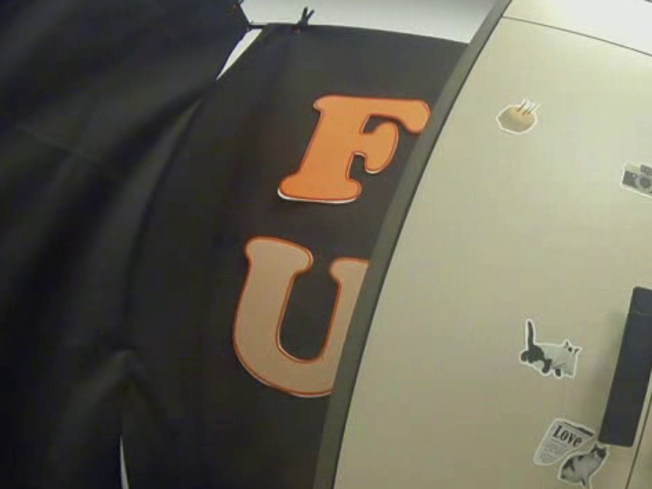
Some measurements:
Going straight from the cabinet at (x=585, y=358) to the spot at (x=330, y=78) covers 92 cm.
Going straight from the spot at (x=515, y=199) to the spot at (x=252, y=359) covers 64 cm.
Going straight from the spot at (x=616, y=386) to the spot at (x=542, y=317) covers 9 cm.
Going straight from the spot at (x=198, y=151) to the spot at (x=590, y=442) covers 93 cm.
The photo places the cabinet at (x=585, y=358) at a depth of 31 cm.
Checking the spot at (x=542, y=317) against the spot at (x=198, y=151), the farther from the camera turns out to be the spot at (x=198, y=151).
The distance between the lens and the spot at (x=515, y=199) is 37 cm.
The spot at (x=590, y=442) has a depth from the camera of 29 cm.
